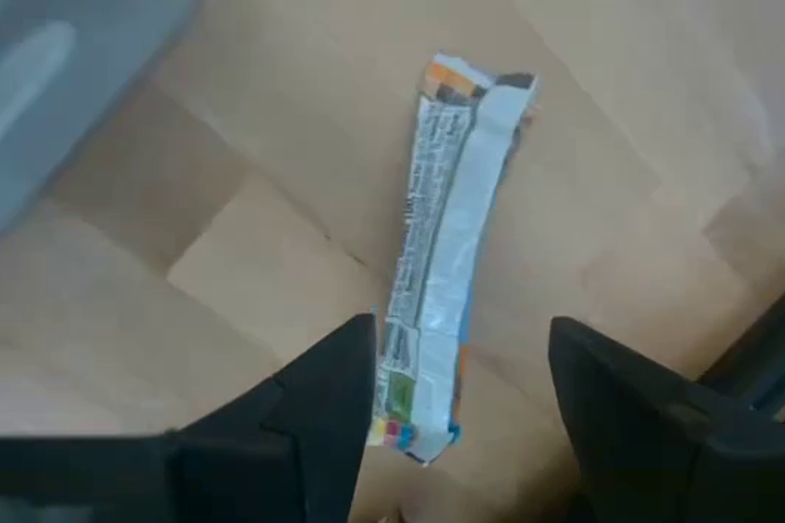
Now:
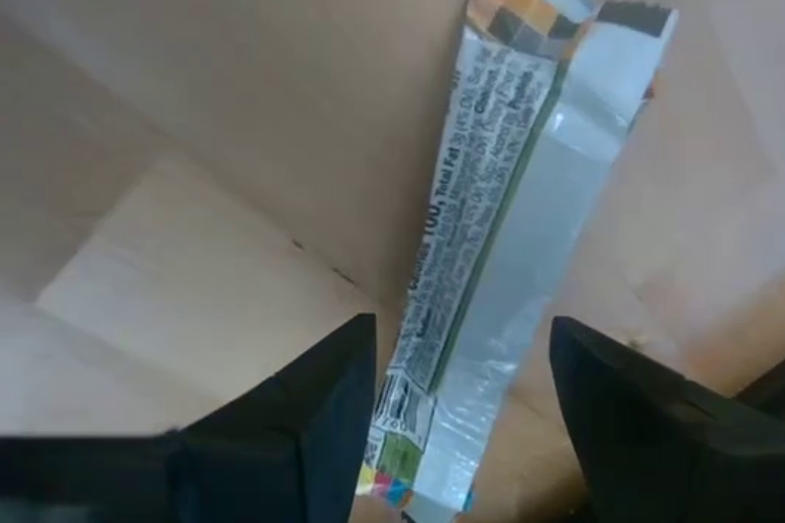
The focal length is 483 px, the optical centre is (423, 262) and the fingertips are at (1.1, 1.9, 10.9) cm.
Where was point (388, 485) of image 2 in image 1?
[397, 435]
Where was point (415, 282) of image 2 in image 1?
[402, 252]
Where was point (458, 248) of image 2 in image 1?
[425, 223]
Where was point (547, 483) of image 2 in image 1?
[543, 462]
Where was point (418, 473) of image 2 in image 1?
[413, 403]
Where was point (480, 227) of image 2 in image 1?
[437, 206]
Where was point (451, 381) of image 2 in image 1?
[426, 314]
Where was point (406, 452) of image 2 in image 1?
[405, 387]
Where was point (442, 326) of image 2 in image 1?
[418, 280]
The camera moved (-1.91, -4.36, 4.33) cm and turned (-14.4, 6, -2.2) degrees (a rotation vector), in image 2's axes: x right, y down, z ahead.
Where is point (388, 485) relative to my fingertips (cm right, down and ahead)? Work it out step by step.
Match in image 1: (397, 435)
Lens distortion: small
Without the rotation = (397, 435) rotated by (14.4, -6, 2.2) degrees = (344, 306)
Parallax in y = 306 - 485 = -179 px
Pixels from centre = 306 - 262 = 44 px
Depth = (focal length * move down - pixels from centre * move ahead) / parallax = (483 * (-4.36) - 44 * 4.33) / (-179) = (-2105.88 - 190.52) / (-179) = -2296.4 / (-179) = 12.8 cm
Right of the camera = (x - centre x) * depth / focal length = (388 - 423) * 12.8 / 483 = -0.9 cm
Down from the camera = (y - centre y) * depth / focal length = (485 - 262) * 12.8 / 483 = 5.9 cm
From the fingertips = (right, down, depth) - fingertips = (-0.9, 5.9, 12.8) - (1.1, 1.9, 10.9) = (-2.0, 4.0, 1.9) cm
Between the fingers? no
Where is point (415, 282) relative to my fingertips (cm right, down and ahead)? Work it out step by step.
Match in image 1: (402, 252)
Lens distortion: small
Without the rotation = (402, 252) rotated by (14.4, -6, 2.2) degrees = (352, 125)
Parallax in y = 125 - 282 = -157 px
Pixels from centre = 125 - 262 = -137 px
Depth = (focal length * move down - pixels from centre * move ahead) / parallax = (483 * (-4.36) - (-137) * 4.33) / (-157) = (-2105.88 - (-593.21)) / (-157) = -1512.67 / (-157) = 9.6 cm
Right of the camera = (x - centre x) * depth / focal length = (415 - 423) * 9.6 / 483 = -0.2 cm
Down from the camera = (y - centre y) * depth / focal length = (282 - 262) * 9.6 / 483 = 0.4 cm
From the fingertips = (right, down, depth) - fingertips = (-0.2, 0.4, 9.6) - (1.1, 1.9, 10.9) = (-1.3, -1.5, -1.3) cm
Between the fingers? maybe
